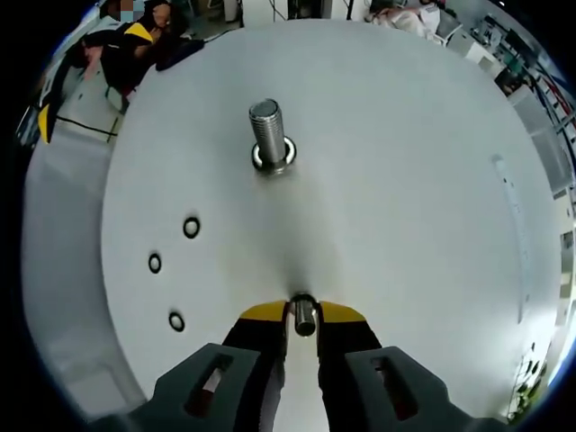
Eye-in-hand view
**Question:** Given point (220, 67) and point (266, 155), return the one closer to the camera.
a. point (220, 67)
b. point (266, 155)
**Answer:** b

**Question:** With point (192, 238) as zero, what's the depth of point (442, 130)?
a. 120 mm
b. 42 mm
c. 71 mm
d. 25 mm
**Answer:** d

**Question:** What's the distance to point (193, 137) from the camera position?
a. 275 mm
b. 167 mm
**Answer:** b

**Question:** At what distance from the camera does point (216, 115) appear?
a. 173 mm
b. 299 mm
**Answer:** a

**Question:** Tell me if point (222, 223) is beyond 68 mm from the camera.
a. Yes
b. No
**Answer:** a

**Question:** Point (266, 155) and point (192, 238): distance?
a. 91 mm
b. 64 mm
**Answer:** a

